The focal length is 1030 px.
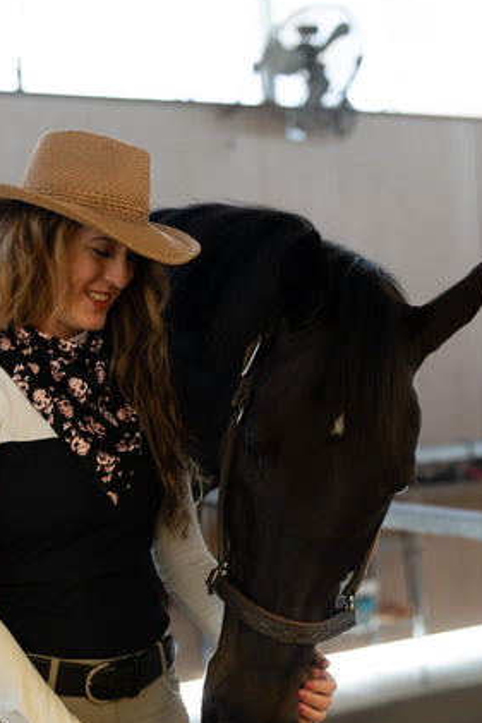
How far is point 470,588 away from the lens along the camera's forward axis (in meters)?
4.89

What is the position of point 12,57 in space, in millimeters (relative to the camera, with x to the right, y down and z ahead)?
(-859, -1142, 3910)

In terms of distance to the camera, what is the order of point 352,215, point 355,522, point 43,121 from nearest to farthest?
point 355,522, point 43,121, point 352,215

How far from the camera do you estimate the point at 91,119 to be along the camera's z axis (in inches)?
160

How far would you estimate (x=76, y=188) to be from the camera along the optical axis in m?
1.07

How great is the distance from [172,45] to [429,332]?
3362mm

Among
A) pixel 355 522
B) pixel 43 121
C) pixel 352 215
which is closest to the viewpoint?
pixel 355 522

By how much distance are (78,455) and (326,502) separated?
257 mm

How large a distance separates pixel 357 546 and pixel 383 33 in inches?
163

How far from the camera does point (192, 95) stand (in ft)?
14.2

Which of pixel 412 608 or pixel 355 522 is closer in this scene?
pixel 355 522

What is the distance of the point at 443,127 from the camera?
16.3 feet

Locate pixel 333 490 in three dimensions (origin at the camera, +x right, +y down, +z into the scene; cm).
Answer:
(9, 13, 104)

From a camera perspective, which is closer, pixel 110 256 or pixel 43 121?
pixel 110 256

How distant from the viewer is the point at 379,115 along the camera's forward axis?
4802mm

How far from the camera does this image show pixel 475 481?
183 inches

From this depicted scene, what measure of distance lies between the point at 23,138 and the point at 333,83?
55.4 inches

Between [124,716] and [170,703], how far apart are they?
0.24ft

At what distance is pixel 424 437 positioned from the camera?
4.78 metres

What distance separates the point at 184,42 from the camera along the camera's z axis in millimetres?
4280

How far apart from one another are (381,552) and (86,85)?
2364 mm

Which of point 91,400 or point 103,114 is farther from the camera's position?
point 103,114

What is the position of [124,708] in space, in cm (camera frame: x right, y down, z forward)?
(-12, 36, 106)
